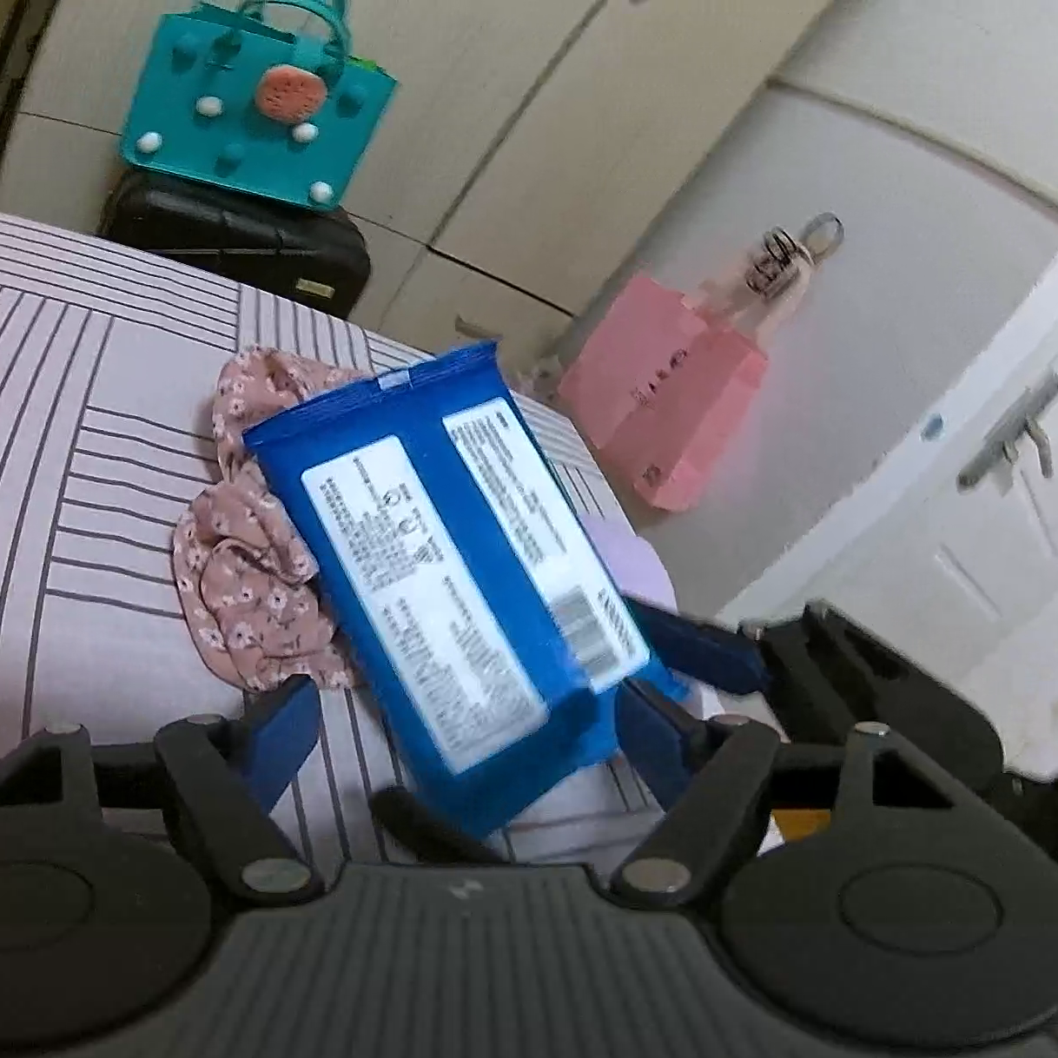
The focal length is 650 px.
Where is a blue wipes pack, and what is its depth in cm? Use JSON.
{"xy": [477, 605], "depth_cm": 17.3}
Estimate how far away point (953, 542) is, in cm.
78.4
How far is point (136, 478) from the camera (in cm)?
18.0
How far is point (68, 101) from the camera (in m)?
0.612
